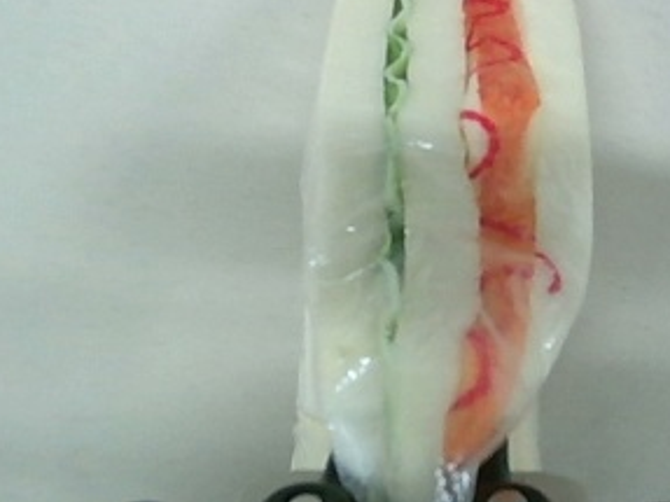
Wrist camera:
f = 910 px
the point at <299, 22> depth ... 8 in
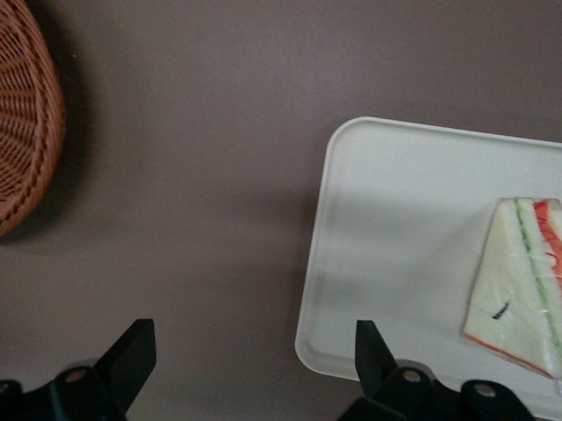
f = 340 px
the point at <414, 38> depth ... 11 in
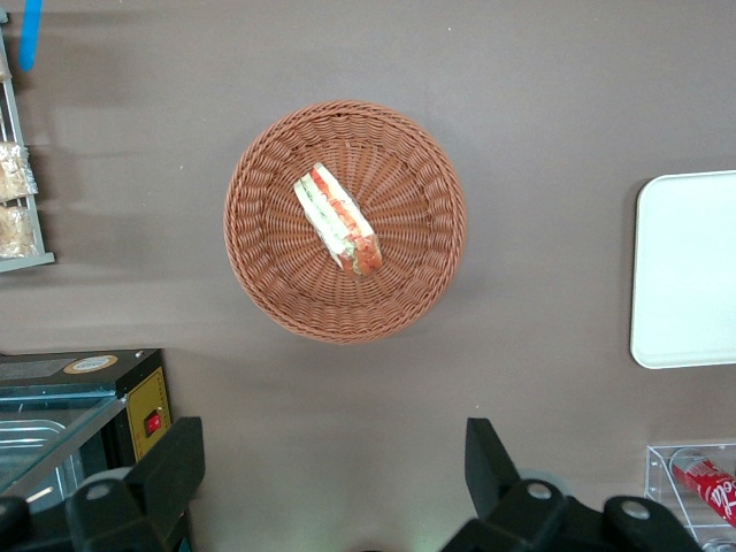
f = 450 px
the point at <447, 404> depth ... 25 in
